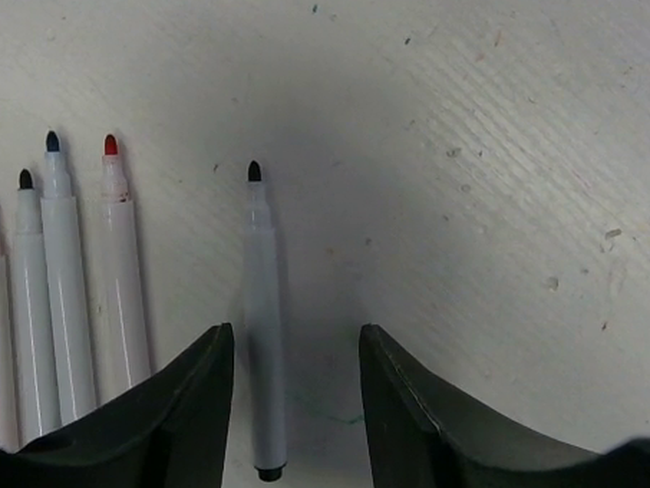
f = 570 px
- How far would I have to move to get from the spot at pixel (507, 50) to the spot at pixel (454, 326) in a straight line (centimeters)?
- about 7.0 centimetres
- Could you tell me how far apart the spot at pixel (210, 356) and the spot at pixel (312, 261) really are (centimeters)?
- about 4.3 centimetres
- Please tell me the depth of the spot at pixel (312, 261) as seen from the camera. Use centimeters.
- about 15.0 centimetres
- Any idea how far the spot at pixel (388, 472) is from the spot at pixel (500, 327) (centimeters)?
- about 6.0 centimetres
- From this vantage point, how far off is the spot at pixel (507, 50) (centimeters)?
- about 13.6 centimetres
- Which object has the greater depth, the spot at pixel (527, 178) or the spot at pixel (210, 356)?
- the spot at pixel (527, 178)
- Camera distance of the spot at pixel (500, 327) (centimeters)?
- about 14.9 centimetres
- What's the z-distance of the spot at pixel (388, 472) from the camera (centimeters)?
- about 10.4 centimetres
